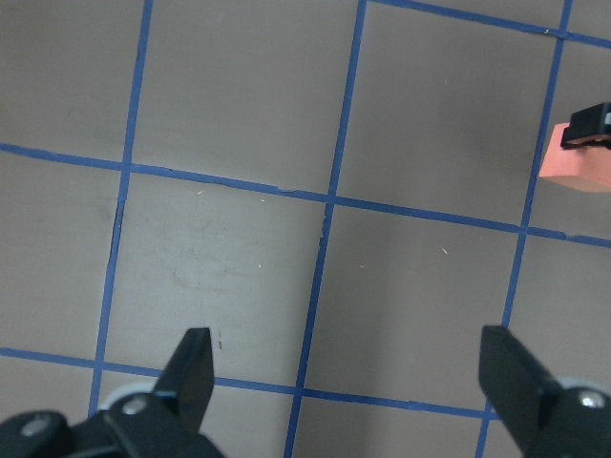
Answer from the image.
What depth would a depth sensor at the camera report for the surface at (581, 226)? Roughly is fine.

554 mm

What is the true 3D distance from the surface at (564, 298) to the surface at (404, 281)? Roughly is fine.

206 mm

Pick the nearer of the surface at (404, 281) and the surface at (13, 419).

the surface at (13, 419)

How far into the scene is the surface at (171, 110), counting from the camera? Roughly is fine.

518 mm

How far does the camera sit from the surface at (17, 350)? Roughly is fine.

514 mm

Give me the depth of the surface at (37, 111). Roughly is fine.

509 mm

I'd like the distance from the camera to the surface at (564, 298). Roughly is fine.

554 mm

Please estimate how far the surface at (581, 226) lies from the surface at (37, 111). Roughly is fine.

670 mm

